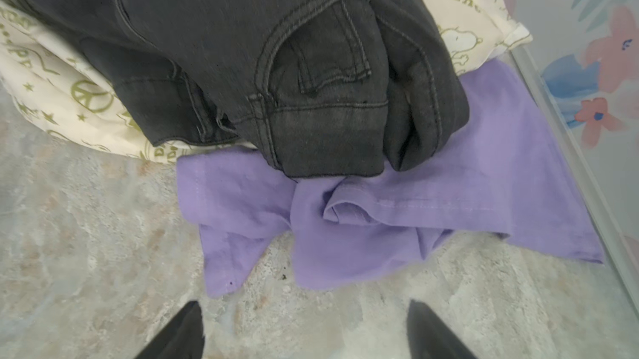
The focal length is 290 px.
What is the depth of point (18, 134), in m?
0.26
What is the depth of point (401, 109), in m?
0.20
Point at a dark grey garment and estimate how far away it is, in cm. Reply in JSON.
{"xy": [251, 28], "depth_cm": 18.2}
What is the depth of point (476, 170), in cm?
21.7
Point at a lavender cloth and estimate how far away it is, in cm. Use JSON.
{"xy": [495, 182], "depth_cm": 21.7}
